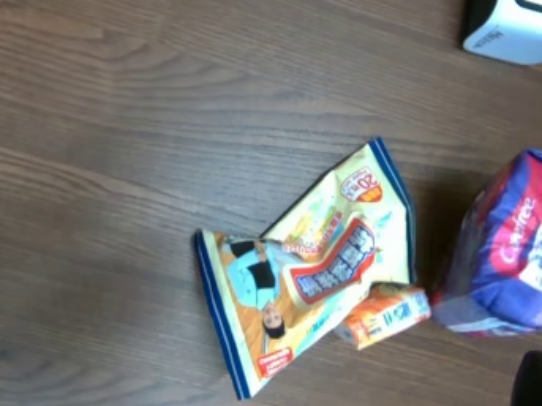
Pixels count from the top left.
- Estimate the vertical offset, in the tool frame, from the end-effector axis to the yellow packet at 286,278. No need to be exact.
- 17 cm down
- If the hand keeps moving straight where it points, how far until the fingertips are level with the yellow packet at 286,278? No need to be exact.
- around 28 cm
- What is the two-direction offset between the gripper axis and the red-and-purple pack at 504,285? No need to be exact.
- 19 cm right / 14 cm down
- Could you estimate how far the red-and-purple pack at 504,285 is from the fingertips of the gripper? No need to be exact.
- around 33 cm
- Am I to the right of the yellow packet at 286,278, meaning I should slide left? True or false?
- false
